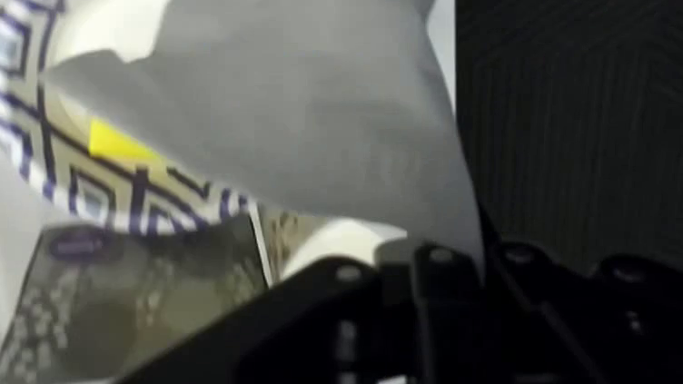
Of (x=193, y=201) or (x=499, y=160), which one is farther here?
(x=499, y=160)

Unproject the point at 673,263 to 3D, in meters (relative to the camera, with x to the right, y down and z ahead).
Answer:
(0.760, 0.163, 1.572)

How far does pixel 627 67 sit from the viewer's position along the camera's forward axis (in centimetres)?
131.4

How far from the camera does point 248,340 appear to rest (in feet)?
0.34

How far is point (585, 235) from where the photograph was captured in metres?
1.48

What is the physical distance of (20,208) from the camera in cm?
34.5

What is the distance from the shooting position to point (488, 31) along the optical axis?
120.8 cm

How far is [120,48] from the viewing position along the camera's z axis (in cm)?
30.8

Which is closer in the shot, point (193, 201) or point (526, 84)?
point (193, 201)

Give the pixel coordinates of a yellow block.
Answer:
(119, 142)

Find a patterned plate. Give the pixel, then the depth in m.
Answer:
(14, 70), 0.284 m

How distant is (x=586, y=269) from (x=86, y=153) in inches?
54.75

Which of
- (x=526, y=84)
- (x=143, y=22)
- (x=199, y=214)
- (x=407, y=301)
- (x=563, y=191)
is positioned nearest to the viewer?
(x=407, y=301)

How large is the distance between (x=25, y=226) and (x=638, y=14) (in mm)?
1222

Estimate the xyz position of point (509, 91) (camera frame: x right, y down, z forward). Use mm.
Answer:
(319, -193, 1275)

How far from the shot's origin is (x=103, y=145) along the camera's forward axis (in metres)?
0.32

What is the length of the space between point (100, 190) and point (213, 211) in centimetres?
5.7

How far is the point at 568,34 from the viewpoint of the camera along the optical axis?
1.25 m

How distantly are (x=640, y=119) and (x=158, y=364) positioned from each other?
1438 millimetres
